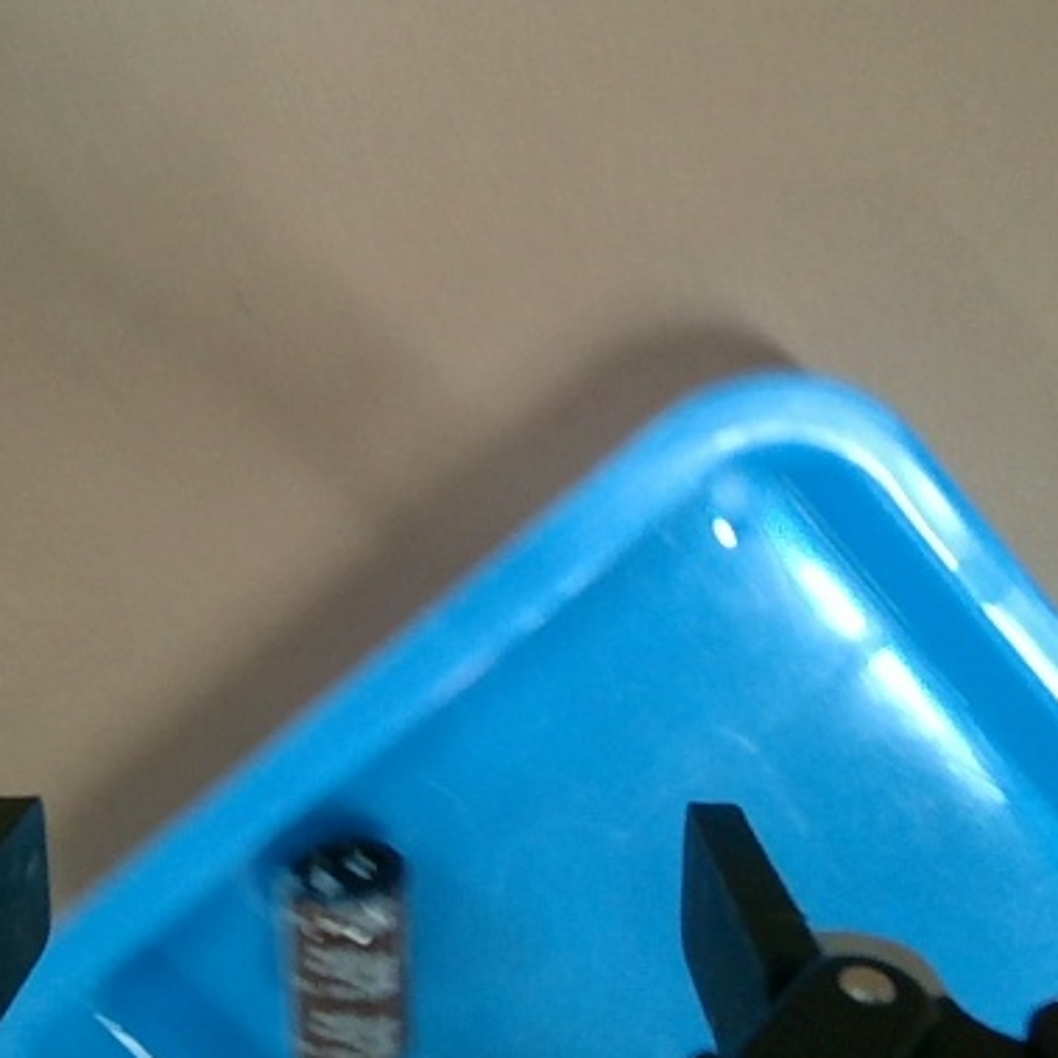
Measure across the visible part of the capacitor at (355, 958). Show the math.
Actual span ≈ 2.6 cm
Endpoints: (287, 961), (407, 957)
Apparent span = √((407 - 287)² + (961 - 957)²) = 120 px
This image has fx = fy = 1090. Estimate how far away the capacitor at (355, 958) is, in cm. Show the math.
Depth = focal length × actual span / apparent span = 1090 × 2.6 / 120 = 23.6 cm
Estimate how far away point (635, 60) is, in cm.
23.2
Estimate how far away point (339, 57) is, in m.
0.232
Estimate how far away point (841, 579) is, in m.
0.248
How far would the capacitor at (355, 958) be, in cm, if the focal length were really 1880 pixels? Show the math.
Depth = focal length × actual span / apparent span = 1880 × 2.6 / 120 = 40.7 cm
